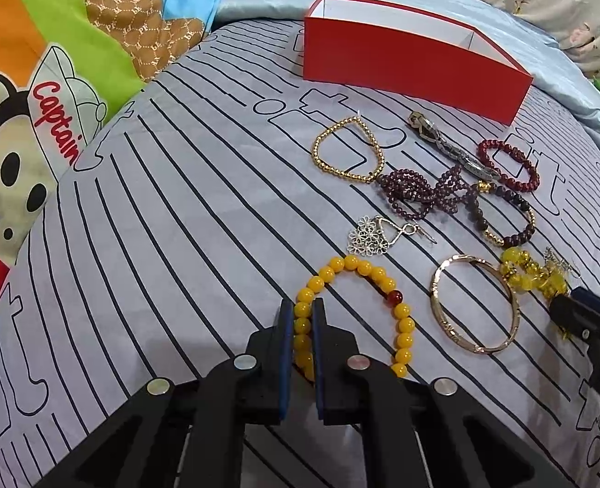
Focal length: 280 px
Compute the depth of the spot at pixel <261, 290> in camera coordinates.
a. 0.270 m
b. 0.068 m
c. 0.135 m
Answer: c. 0.135 m
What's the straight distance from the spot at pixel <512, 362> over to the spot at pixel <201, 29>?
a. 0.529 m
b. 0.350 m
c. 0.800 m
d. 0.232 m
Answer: a. 0.529 m
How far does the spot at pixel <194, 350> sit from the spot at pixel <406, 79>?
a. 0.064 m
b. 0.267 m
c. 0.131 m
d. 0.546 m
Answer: b. 0.267 m
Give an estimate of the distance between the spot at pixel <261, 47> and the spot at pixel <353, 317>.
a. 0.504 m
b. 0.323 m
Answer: b. 0.323 m
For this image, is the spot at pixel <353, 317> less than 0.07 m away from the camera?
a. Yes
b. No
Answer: b. No
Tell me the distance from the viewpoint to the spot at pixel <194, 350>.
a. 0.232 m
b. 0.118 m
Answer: b. 0.118 m
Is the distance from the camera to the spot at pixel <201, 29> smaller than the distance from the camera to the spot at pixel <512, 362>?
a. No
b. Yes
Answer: a. No
